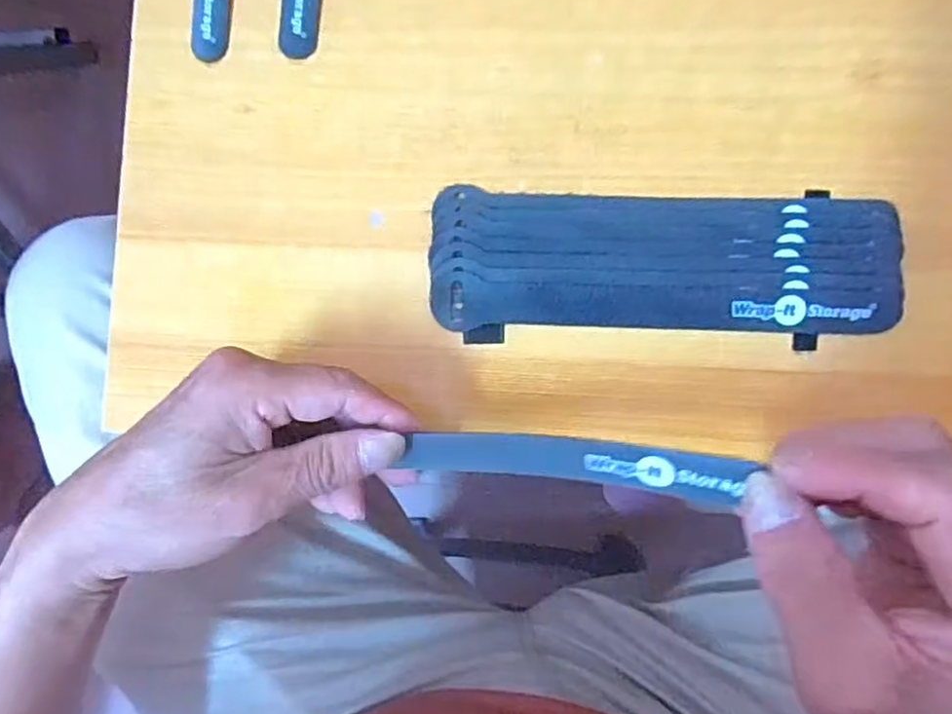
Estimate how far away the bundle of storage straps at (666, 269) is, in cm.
30.6
